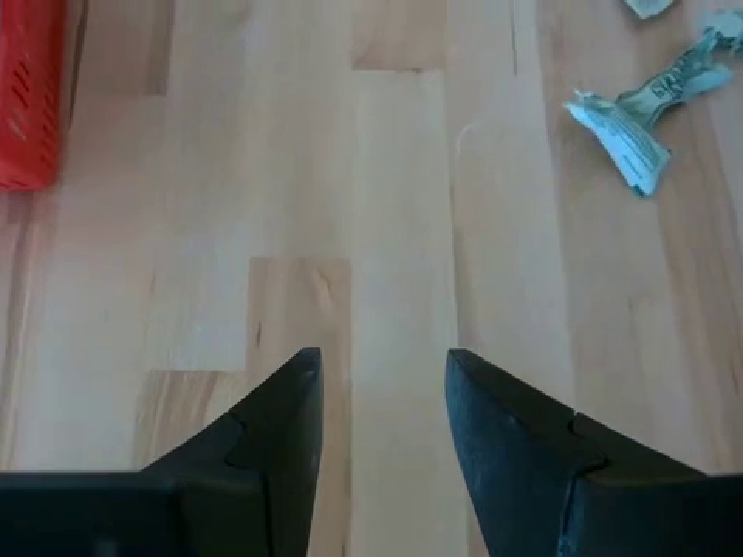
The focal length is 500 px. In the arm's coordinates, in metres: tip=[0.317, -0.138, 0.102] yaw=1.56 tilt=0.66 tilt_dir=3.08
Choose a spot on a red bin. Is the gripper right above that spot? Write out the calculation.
Red bin: at (11, 161)
Spot straight below the gripper: (357, 404)
Gap right in the image ≈ -0.131 m
Gap up in the image ≈ 0.085 m
Image right, in the arm's axes = (cos(yaw), sin(yaw)) = (cos(1.56), sin(1.56)) = (0.011, 1.000)
Image up, in the arm's axes = (-sin(yaw), cos(yaw)) = (-1.000, 0.011)
Move = gap right × image right + gap up × image up = -0.131 × (0.011, 1.000) + 0.085 × (-1.000, 0.011) = (-0.086, -0.130) m
Goal = tip + move = (0.317, -0.138) + (-0.086, -0.130) = (0.231, -0.268) m
Distance to move = √((-0.086)² + (-0.130)²) = 0.156 m
Lined up (within 0.02 m)? 0.156 ≥ 0.02, so no
